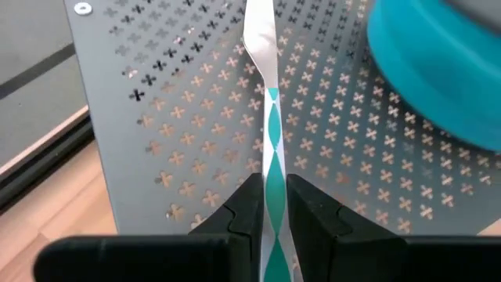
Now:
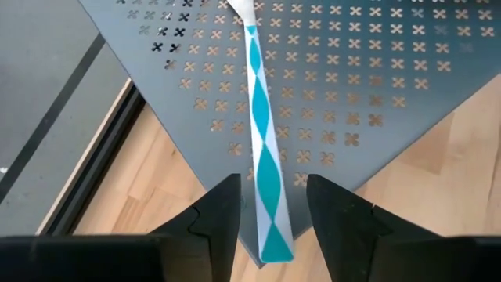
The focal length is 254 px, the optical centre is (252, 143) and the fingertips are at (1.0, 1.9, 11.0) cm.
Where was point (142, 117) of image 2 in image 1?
[87, 151]
